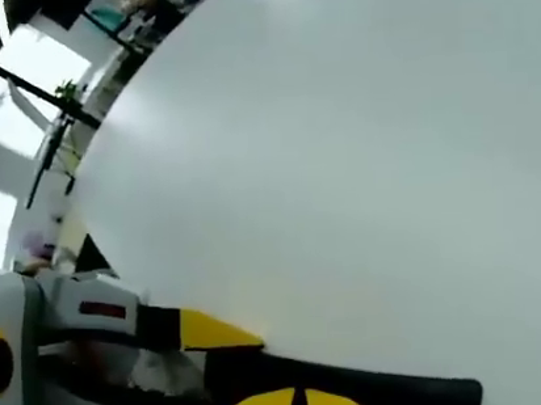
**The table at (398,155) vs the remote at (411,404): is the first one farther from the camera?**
yes

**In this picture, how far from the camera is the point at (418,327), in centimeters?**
11.0 cm

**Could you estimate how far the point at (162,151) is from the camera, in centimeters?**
32.2 cm

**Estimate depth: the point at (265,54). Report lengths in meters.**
0.293 m

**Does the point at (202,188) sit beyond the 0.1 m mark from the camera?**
yes

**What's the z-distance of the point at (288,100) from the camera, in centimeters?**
23.1 cm

